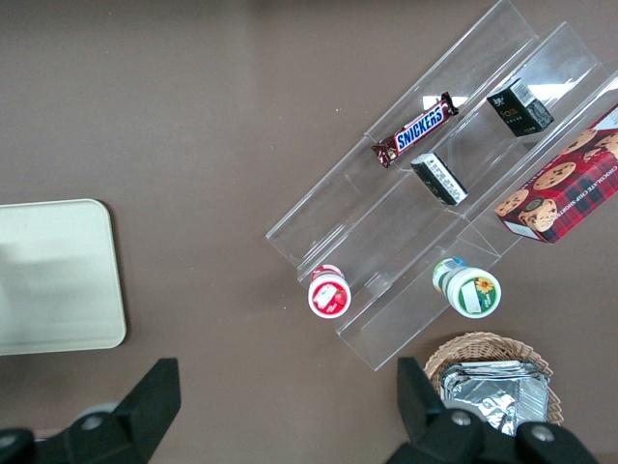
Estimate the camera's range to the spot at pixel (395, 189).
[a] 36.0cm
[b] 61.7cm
b
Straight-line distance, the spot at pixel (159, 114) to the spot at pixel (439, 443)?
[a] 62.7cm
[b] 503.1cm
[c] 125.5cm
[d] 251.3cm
a
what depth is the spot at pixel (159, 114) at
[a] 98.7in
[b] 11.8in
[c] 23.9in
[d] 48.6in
c
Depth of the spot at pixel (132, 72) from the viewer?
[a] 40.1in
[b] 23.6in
b
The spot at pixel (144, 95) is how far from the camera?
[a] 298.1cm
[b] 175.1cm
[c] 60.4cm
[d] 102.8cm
c
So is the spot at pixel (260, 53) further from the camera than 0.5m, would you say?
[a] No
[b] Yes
b
